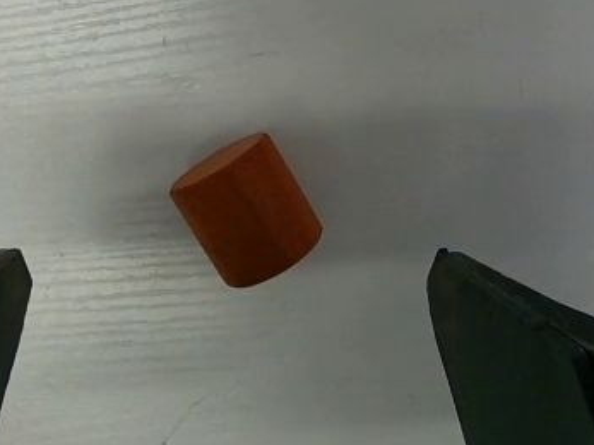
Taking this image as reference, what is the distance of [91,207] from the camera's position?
0.184 m

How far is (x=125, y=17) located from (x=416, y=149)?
0.085m

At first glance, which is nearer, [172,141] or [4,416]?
[172,141]

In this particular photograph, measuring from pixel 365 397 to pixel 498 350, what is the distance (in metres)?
0.097

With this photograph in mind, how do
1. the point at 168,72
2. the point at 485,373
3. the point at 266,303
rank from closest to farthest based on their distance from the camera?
the point at 485,373, the point at 168,72, the point at 266,303

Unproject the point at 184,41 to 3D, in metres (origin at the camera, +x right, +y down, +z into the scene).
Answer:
(-0.030, -0.048, 0.173)

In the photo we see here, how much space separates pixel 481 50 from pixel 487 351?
9.1 centimetres

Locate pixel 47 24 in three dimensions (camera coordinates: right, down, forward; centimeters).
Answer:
(-6.6, -5.2, 16.9)

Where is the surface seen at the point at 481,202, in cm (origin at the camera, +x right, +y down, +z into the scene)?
(5.0, -0.6, 19.1)

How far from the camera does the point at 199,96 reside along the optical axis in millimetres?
177

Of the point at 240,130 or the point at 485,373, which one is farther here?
the point at 240,130

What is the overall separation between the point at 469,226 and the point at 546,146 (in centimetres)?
3.0

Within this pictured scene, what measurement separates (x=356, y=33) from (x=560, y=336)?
10.3cm

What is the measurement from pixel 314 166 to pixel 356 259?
2.9 cm

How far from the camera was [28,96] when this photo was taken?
174 mm

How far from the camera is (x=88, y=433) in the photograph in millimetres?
204

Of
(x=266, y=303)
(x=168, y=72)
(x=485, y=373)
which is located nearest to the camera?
(x=485, y=373)

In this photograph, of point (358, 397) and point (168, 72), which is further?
point (358, 397)

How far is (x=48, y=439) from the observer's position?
0.669 ft

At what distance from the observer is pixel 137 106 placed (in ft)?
0.581

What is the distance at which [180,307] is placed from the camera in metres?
0.194

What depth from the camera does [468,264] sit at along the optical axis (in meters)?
0.134

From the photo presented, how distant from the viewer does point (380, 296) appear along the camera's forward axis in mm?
197
